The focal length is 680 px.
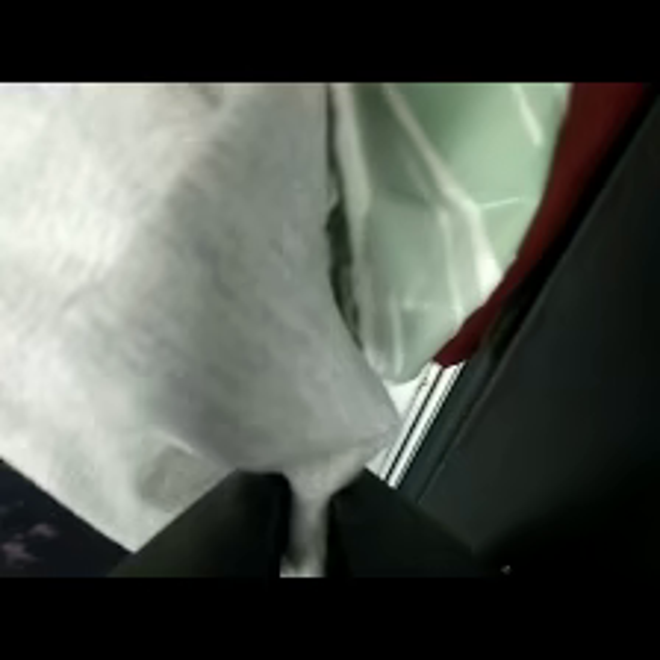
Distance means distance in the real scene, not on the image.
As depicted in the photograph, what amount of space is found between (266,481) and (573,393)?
0.850ft

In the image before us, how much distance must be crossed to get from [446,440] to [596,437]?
0.078 metres

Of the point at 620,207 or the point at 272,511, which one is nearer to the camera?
the point at 272,511

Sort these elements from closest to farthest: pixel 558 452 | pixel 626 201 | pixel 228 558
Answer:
pixel 228 558 → pixel 626 201 → pixel 558 452

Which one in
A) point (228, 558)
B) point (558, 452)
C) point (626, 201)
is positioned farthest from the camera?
point (558, 452)

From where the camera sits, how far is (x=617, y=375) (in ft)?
1.100

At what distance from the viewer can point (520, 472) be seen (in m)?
0.391

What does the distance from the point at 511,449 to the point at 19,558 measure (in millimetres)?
429

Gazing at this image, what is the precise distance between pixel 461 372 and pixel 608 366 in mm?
70

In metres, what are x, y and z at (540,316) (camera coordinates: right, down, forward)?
(0.120, -0.024, 0.321)

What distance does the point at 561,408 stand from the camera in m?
0.355

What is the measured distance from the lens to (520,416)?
36.4 cm

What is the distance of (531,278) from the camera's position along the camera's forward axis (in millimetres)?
308

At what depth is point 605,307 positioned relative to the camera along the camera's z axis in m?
0.311

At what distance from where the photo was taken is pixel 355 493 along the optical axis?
132 mm

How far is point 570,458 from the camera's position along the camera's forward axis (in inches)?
14.82

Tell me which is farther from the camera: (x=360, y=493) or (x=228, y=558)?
(x=360, y=493)

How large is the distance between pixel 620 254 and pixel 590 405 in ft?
0.295

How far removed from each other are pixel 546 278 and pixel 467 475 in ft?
0.463

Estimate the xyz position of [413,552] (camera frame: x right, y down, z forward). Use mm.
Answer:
(20, 29, 106)

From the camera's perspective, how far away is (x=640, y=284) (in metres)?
0.301

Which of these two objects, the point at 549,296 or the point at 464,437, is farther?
the point at 464,437

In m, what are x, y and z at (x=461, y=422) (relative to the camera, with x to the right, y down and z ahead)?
(0.096, 0.031, 0.374)
